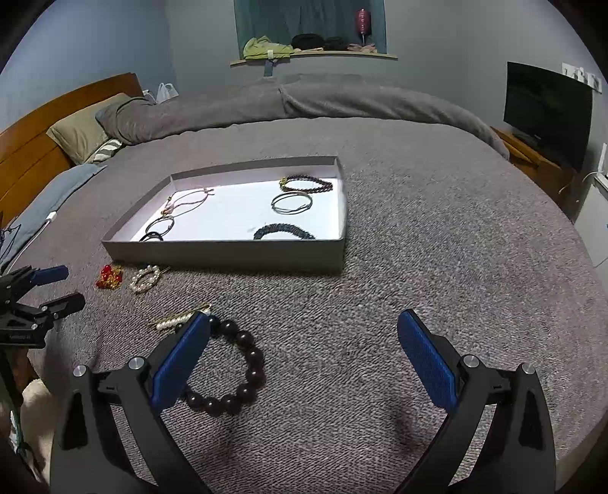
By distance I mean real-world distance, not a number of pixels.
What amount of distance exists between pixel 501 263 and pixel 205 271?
0.999ft

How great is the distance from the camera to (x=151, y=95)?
4.643ft

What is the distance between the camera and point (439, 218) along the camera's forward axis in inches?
9.17

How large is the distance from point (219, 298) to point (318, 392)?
0.358ft

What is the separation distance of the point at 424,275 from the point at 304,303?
0.11m

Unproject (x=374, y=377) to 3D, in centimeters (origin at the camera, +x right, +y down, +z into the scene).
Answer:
(5.1, 9.0, 14.1)

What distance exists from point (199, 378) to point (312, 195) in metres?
0.24

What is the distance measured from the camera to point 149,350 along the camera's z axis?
0.16 m

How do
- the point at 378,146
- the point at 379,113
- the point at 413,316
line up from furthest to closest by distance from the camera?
the point at 379,113, the point at 378,146, the point at 413,316

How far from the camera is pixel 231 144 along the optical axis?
0.55 m

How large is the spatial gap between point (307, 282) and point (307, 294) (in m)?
0.01

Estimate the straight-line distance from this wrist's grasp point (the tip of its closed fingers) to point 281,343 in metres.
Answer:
0.05

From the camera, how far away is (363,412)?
0.13 metres

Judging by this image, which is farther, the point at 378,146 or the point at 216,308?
the point at 378,146

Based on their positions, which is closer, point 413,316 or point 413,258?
point 413,316

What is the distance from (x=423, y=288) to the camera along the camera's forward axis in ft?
0.58

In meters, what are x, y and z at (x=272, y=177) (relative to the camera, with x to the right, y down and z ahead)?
(-0.043, -0.109, 0.340)

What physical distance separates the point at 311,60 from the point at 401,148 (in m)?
2.00

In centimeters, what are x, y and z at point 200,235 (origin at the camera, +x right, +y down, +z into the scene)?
(-11.9, -1.6, 25.9)

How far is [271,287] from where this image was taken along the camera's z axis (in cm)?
19.2

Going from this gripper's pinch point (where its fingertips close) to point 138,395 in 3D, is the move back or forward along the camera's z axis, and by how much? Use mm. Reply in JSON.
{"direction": "back", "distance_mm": 82}

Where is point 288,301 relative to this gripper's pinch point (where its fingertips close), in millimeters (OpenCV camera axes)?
(-11, 5, 55)

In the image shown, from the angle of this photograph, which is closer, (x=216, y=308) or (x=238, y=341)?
(x=238, y=341)

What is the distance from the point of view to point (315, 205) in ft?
0.91

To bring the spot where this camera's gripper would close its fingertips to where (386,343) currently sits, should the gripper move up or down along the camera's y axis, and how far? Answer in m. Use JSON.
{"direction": "down", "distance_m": 0.033}

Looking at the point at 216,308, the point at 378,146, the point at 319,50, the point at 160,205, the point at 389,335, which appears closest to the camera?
the point at 389,335

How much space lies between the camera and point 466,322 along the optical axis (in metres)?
0.15
